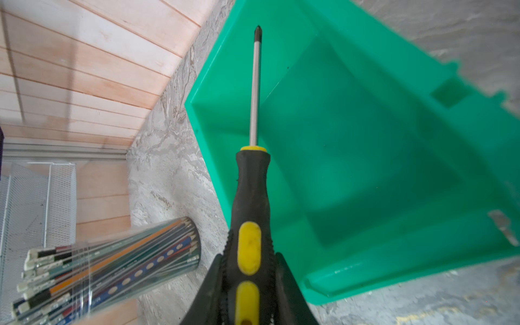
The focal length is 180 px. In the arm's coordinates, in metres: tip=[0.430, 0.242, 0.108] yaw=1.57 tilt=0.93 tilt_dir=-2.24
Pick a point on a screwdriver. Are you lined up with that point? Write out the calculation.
Screwdriver: at (248, 259)
Going straight down, the gripper lands at: (320, 226)
Gap right in the picture ≈ 0.018 m (measured parallel to the ground, though from here the point appears left of the landing spot)
Gap up in the picture ≈ 0.012 m (measured parallel to the ground, though from here the point appears below the landing spot)
Picture right, in the arm's axes = (cos(yaw), sin(yaw)) = (cos(1.57), sin(1.57)) = (0.001, 1.000)
Picture up, in the arm's axes = (-sin(yaw), cos(yaw)) = (-1.000, 0.001)
Move = gap right * picture right + gap up * picture up = 0.018 * (0.001, 1.000) + 0.012 * (-1.000, 0.001) = (-0.012, 0.018) m
Target = tip + move = (0.430, 0.242) + (-0.012, 0.018) = (0.418, 0.260) m
Length of the move = sqrt((-0.012)^2 + 0.018^2) = 0.022 m
Lined up (within 0.02 m)? 0.022 >= 0.02, so no
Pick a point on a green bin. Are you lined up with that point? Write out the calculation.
Green bin: at (394, 149)
Going straight down, the gripper lands at: (320, 226)
Gap right in the picture ≈ 0.052 m
Gap up in the picture ≈ 0.057 m
Picture right, in the arm's axes = (cos(yaw), sin(yaw)) = (cos(1.57), sin(1.57)) = (0.001, 1.000)
Picture up, in the arm's axes = (-sin(yaw), cos(yaw)) = (-1.000, 0.001)
Move = gap right * picture right + gap up * picture up = 0.052 * (0.001, 1.000) + 0.057 * (-1.000, 0.001) = (-0.057, 0.052) m
Target = tip + move = (0.430, 0.242) + (-0.057, 0.052) = (0.373, 0.294) m
Length of the move = sqrt((-0.057)^2 + 0.052^2) = 0.077 m
Lined up (within 0.02 m)? 0.077 >= 0.02, so no
